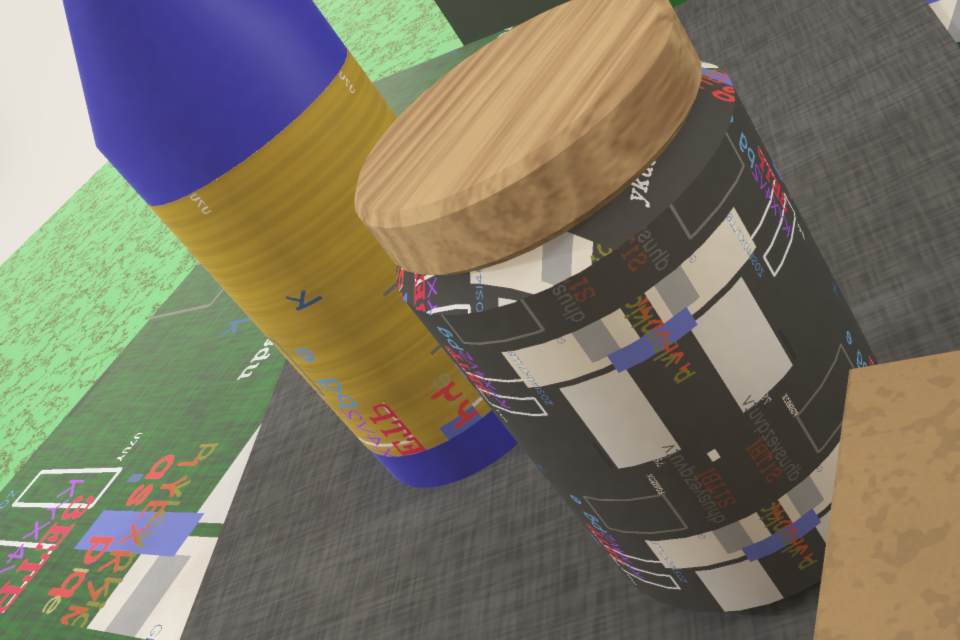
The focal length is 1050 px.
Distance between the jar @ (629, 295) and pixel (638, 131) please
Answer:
Around 1.0 inches, point to point.
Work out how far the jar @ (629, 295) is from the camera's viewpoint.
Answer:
6.8 inches.
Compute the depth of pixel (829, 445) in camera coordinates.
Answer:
Its depth is about 7.8 inches.
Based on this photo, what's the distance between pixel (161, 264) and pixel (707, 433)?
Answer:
Around 127.3 inches.
